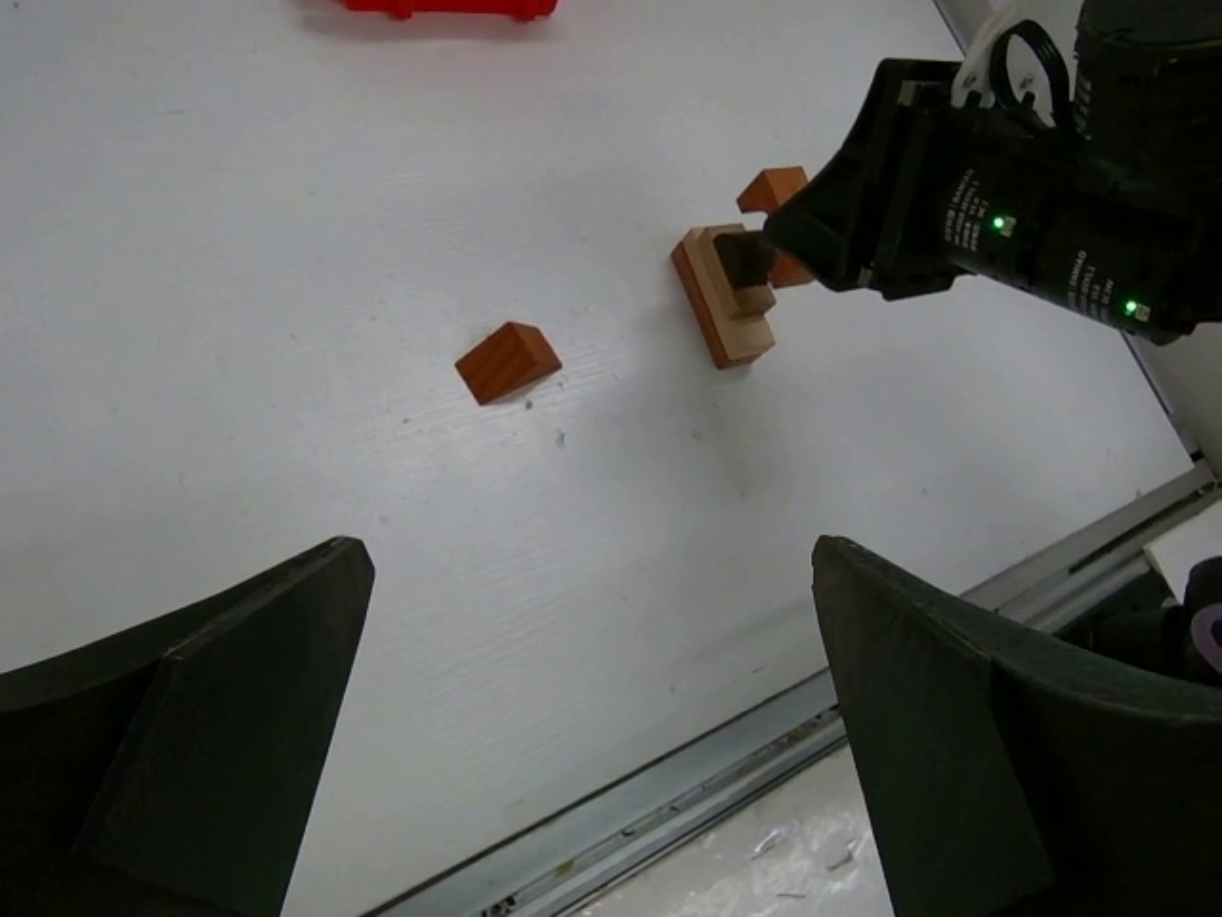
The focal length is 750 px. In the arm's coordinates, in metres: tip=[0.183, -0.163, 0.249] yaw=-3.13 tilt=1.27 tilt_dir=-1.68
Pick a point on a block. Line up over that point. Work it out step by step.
Block: at (516, 354)
Going straight down, the gripper lands at: (430, 671)
Offset right in the image ≈ 0.030 m
Offset up in the image ≈ 0.167 m
Image right, in the arm's axes = (cos(yaw), sin(yaw)) = (cos(-3.13), sin(-3.13)) = (-1.000, -0.012)
Image up, in the arm's axes = (-sin(yaw), cos(yaw)) = (0.012, -1.000)
Move = offset right * image right + offset up * image up = 0.030 * (-1.000, -0.012) + 0.167 * (0.012, -1.000) = (-0.028, -0.167) m
New position = tip + move = (0.183, -0.163) + (-0.028, -0.167) = (0.155, -0.330) m
Distance to move = sqrt((-0.028)^2 + (-0.167)^2) = 0.169 m
Lined up to begin with (within 0.02 m)? 0.169 >= 0.02, so no
